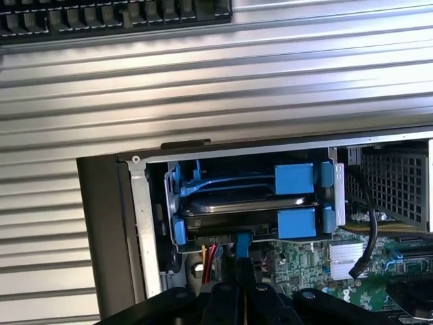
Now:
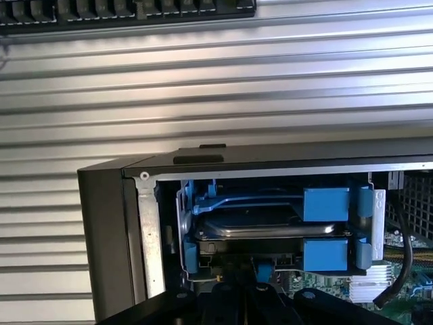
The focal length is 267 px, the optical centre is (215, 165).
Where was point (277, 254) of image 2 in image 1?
[255, 226]
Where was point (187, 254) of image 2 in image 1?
[175, 229]
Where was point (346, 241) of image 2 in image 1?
[313, 209]
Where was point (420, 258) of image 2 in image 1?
[385, 229]
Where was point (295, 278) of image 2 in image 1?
[281, 261]
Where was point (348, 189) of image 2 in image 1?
[311, 164]
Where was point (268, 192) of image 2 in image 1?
[247, 174]
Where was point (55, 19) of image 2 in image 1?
[47, 30]
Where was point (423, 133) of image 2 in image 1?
[389, 122]
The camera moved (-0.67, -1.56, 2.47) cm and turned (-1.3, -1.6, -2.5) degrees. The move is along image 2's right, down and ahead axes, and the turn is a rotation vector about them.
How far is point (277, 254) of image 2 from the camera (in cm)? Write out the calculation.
Same point in image 1: (255, 226)
Lens distortion: small
Corrected for the turn = (255, 226) rotated by (1.3, 1.6, 2.5) degrees = (260, 222)
Shift in y = 222 - 254 = -32 px
Pixels from centre = 222 - 165 = 57 px
Depth = (focal length * move down - pixels from centre * move ahead) / shift = (267 * (-1.56) - 57 * 2.47) / (-32) = (-416.52 - 140.79) / (-32) = -557.31 / (-32) = 17.4 cm
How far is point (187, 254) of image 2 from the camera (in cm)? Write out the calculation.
Same point in image 1: (175, 229)
Lens distortion: small
Corrected for the turn = (175, 229) rotated by (1.3, 1.6, 2.5) degrees = (180, 221)
Shift in y = 221 - 254 = -33 px
Pixels from centre = 221 - 165 = 56 px
Depth = (focal length * move down - pixels from centre * move ahead) / shift = (267 * (-1.56) - 56 * 2.47) / (-33) = (-416.52 - 138.32) / (-33) = -554.84 / (-33) = 16.8 cm
